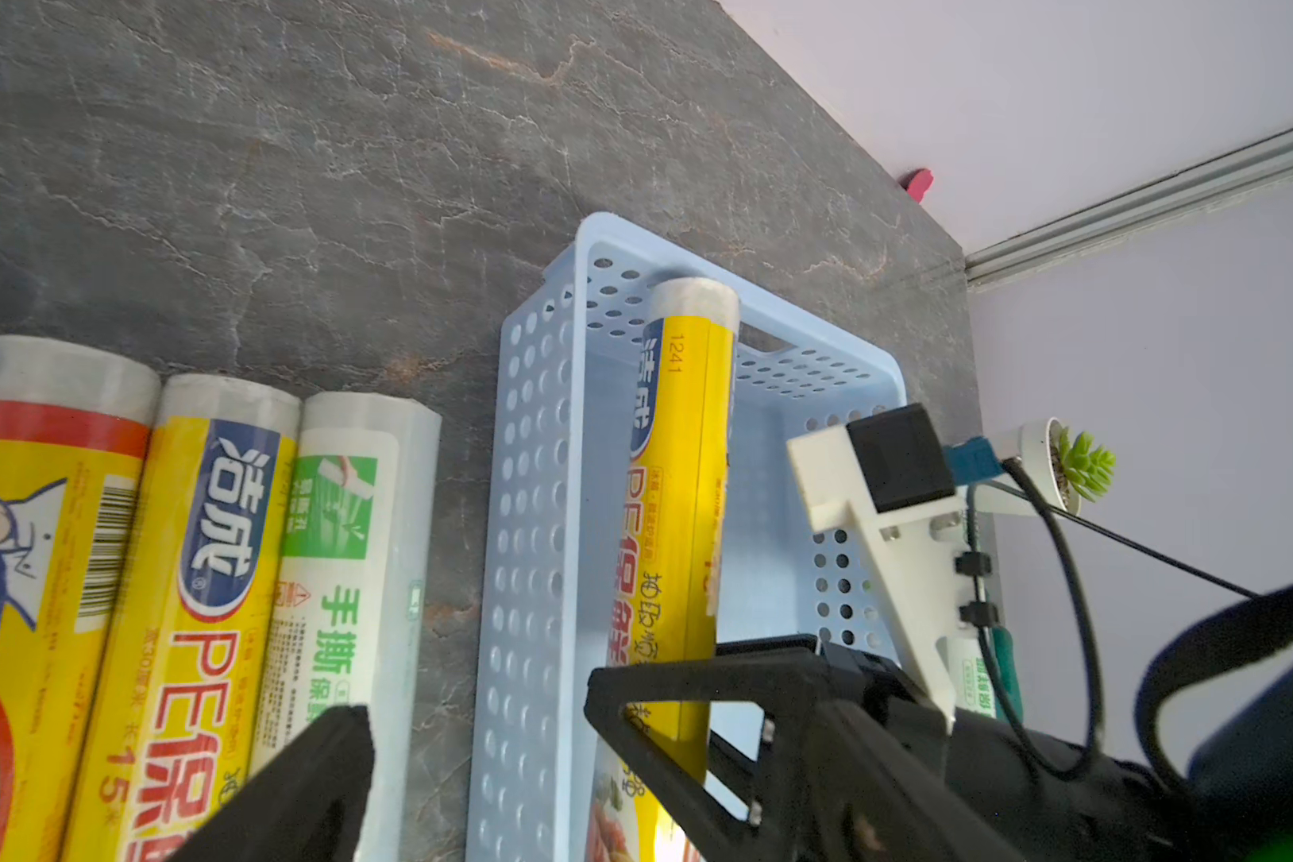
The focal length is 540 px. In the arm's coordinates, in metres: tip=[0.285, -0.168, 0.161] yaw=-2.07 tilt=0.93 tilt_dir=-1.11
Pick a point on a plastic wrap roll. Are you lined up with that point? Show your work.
Plastic wrap roll: pixel (344, 647)
Spot straight below the gripper: (393, 662)
Gap right in the picture ≈ -0.016 m
Gap up in the picture ≈ 0.006 m
Picture right, in the arm's axes = (cos(yaw), sin(yaw)) = (cos(-2.07), sin(-2.07)) = (-0.479, -0.878)
Picture up, in the arm's axes = (-sin(yaw), cos(yaw)) = (0.878, -0.479)
Move = gap right * picture right + gap up * picture up = -0.016 * (-0.479, -0.878) + 0.006 * (0.878, -0.479) = (0.013, 0.011) m
New position = tip + move = (0.285, -0.168) + (0.013, 0.011) = (0.298, -0.157) m
Length of the move = sqrt(0.013^2 + 0.011^2) = 0.017 m
Lined up (within 0.02 m)? 0.017 < 0.02, so yes
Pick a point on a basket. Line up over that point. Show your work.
Basket: pixel (809, 375)
Spot straight below the gripper: (393, 662)
Gap right in the picture ≈ 0.236 m
Gap up in the picture ≈ 0.135 m
Picture right, in the arm's axes = (cos(yaw), sin(yaw)) = (cos(-2.07), sin(-2.07)) = (-0.479, -0.878)
Picture up, in the arm's axes = (-sin(yaw), cos(yaw)) = (0.878, -0.479)
Move = gap right * picture right + gap up * picture up = 0.236 * (-0.479, -0.878) + 0.135 * (0.878, -0.479) = (0.005, -0.272) m
New position = tip + move = (0.285, -0.168) + (0.005, -0.272) = (0.290, -0.440) m
Length of the move = sqrt(0.005^2 + (-0.272)^2) = 0.272 m
Lined up before moving (within 0.02 m)? 0.272 >= 0.02, so no
